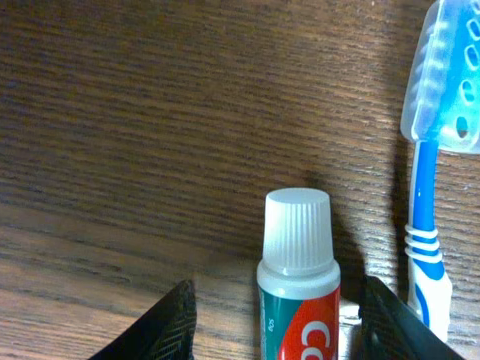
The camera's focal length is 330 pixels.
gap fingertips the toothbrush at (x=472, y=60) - 8 centimetres.
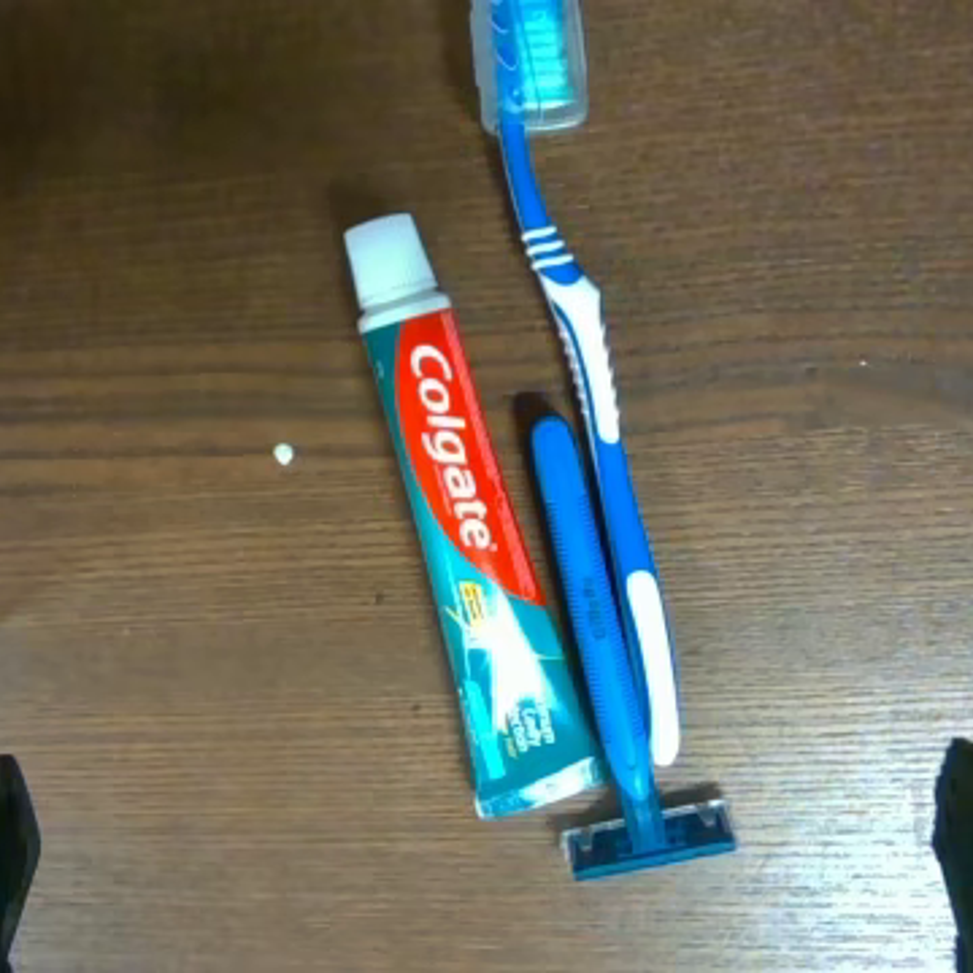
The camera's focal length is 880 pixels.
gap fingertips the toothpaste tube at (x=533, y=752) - 12 centimetres.
